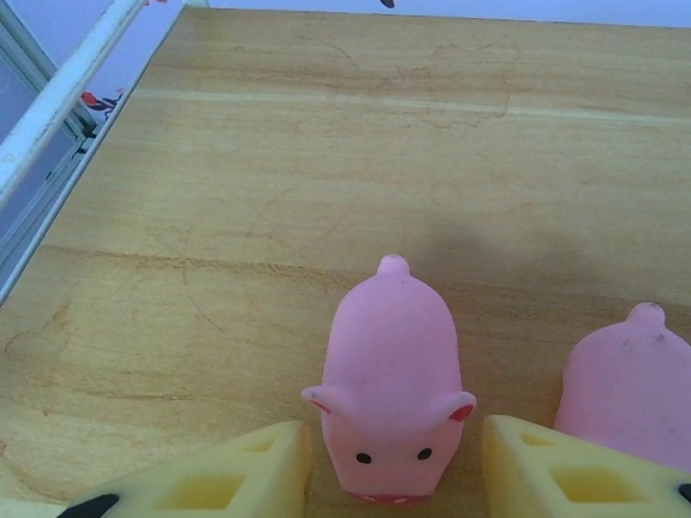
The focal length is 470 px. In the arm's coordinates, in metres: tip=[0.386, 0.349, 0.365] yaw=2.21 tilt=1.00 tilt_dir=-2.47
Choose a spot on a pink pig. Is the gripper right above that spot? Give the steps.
Pink pig: at (391, 370)
Going straight down, the gripper lands at: (396, 440)
Offset right in the picture ≈ 0.000 m
Offset up in the picture ≈ 0.011 m
Picture right, in the arm's axes = (cos(yaw), sin(yaw)) = (cos(2.21), sin(2.21)) = (-0.597, 0.803)
Picture up, in the arm's axes = (-sin(yaw), cos(yaw)) = (-0.803, -0.597)
Move = offset right × picture right + offset up × picture up = 0.000 × (-0.597, 0.803) + 0.011 × (-0.803, -0.597) = (-0.009, -0.007) m
Goal = tip + move = (0.386, 0.349) + (-0.009, -0.007) = (0.377, 0.342) m
Distance to move = √((-0.009)² + (-0.007)²) = 0.011 m
Lined up (within 0.02 m)? 0.011 < 0.02, so yes
